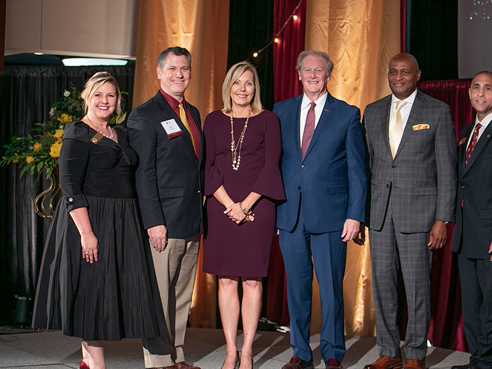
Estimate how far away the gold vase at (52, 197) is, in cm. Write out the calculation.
Edges: (55, 173), (40, 217)
Physical span ≈ 32.6 cm
Span in the image = sqrt((55 - 40)^2 + (217 - 173)^2) = 46 px
Focal length ≈ 690 px
Depth = focal length * physical span / span in the image = 690 * 32.6 / 46 = 489.0 cm
